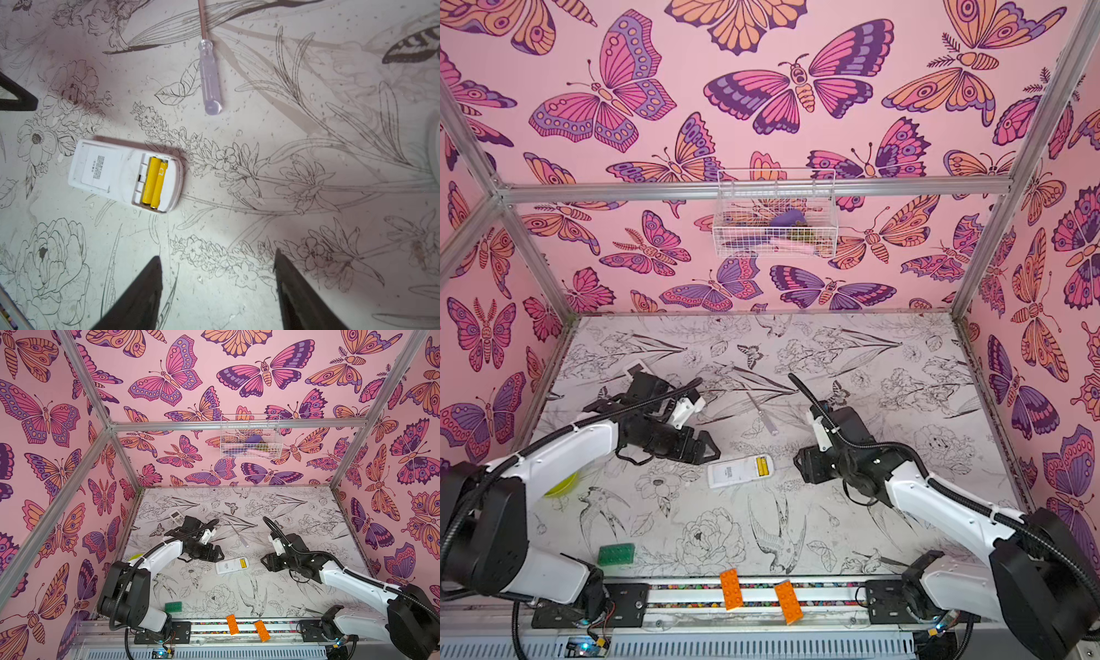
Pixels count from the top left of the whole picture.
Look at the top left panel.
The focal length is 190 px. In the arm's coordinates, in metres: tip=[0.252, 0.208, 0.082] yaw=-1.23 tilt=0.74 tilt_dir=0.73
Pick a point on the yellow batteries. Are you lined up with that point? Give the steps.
Yellow batteries: pixel (151, 183)
Spot straight below the gripper: (243, 239)
Gap right in the picture ≈ -0.086 m
Gap up in the picture ≈ 0.048 m
Picture right, in the arm's axes = (cos(yaw), sin(yaw)) = (cos(-1.23), sin(-1.23)) = (0.334, -0.942)
Picture up, in the arm's axes = (-sin(yaw), cos(yaw)) = (0.942, 0.334)
Move = gap right × picture right + gap up × picture up = -0.086 × (0.334, -0.942) + 0.048 × (0.942, 0.334) = (0.016, 0.097) m
Goal = tip + move = (0.252, 0.208) + (0.016, 0.097) = (0.268, 0.305) m
Distance to move = √(0.016² + 0.097²) = 0.098 m
Lined up (within 0.02 m)? 0.098 ≥ 0.02, so no
